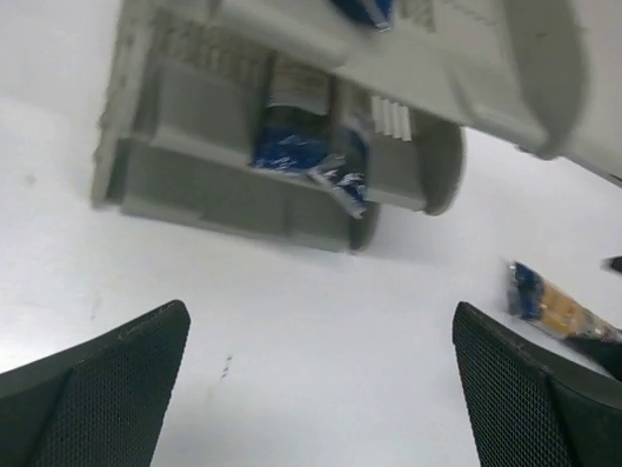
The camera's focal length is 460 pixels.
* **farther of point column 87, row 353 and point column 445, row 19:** Point column 445, row 19.
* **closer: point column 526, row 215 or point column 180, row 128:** Point column 180, row 128.
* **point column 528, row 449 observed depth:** 3 in.
